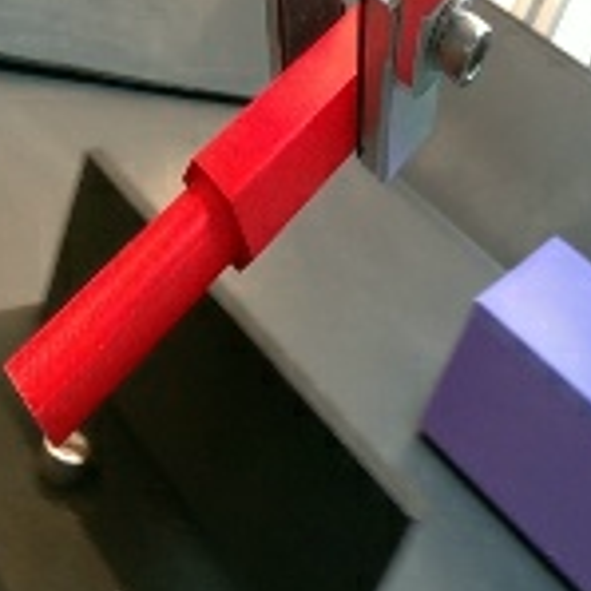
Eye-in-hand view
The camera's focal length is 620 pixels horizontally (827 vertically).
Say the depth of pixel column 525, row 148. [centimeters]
52.4 centimeters
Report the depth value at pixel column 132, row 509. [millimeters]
161 millimeters
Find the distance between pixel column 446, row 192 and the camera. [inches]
21.8 inches
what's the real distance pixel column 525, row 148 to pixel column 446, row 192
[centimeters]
7.4 centimeters
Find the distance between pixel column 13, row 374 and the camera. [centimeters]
11.9 centimeters
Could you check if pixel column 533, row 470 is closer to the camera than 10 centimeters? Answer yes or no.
No
